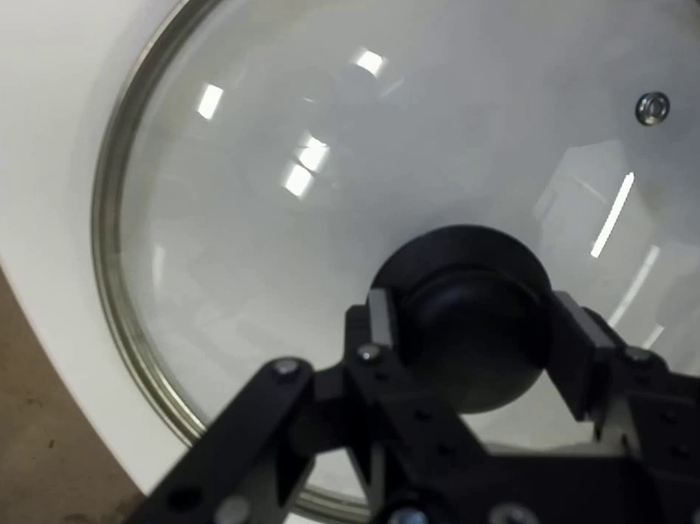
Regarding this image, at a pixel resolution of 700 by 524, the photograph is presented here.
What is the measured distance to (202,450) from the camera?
3.68 inches

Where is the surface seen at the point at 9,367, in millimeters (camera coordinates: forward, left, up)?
(1177, 724, -226)

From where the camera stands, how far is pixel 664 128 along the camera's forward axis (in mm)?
185

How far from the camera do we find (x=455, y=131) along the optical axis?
0.19 m

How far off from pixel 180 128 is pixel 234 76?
2.7 cm

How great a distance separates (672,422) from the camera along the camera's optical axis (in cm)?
9.4

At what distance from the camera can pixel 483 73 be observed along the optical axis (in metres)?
0.18

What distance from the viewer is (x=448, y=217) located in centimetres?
20.6

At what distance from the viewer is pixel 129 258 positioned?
212 millimetres

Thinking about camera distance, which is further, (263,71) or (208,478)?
(263,71)

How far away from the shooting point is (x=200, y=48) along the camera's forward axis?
18.2cm

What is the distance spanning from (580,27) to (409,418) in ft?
0.49

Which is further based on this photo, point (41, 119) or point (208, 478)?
point (41, 119)

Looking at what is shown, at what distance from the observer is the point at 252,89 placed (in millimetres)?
187

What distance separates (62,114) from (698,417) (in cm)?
20.4

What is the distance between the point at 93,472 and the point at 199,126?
52.96 inches

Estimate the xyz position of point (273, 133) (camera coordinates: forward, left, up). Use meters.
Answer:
(0.193, 0.027, 0.046)

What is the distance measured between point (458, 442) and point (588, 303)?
14.7cm

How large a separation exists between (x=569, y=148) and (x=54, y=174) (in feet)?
0.61

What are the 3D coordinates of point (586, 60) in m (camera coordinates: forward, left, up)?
(0.182, -0.080, 0.069)

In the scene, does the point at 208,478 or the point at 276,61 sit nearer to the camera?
the point at 208,478
